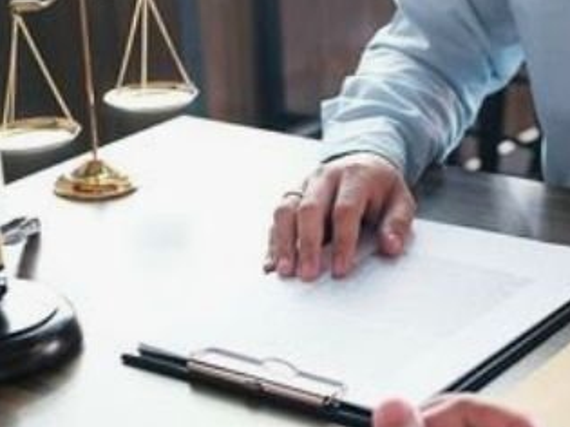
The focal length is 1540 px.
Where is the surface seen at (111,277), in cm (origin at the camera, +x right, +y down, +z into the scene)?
(-16, 6, 145)

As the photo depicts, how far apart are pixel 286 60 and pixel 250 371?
1878 millimetres

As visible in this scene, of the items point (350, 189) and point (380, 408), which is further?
point (350, 189)

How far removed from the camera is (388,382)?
1.17m

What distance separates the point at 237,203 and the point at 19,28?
2.45 ft

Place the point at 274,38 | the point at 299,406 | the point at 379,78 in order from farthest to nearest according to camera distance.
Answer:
1. the point at 274,38
2. the point at 379,78
3. the point at 299,406

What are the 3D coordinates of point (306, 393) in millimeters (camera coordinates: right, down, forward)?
(16, 136, 1159)

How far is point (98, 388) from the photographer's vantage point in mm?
1228

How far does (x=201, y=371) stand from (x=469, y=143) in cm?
244

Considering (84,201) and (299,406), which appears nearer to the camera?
(299,406)

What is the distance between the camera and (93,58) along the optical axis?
2.83 metres

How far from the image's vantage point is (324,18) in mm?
3115

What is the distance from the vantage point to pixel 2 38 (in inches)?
117

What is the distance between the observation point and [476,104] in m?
1.90

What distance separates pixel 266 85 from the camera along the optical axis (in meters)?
3.00

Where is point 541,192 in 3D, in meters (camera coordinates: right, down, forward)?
(0.27, -0.02, 1.59)

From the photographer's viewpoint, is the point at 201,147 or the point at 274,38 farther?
the point at 274,38

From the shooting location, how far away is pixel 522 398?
1147mm

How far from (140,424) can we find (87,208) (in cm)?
52

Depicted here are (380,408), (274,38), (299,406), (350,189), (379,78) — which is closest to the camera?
(380,408)

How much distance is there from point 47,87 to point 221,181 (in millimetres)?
1302

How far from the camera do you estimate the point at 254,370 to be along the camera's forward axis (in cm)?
120

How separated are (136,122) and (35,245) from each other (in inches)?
53.1
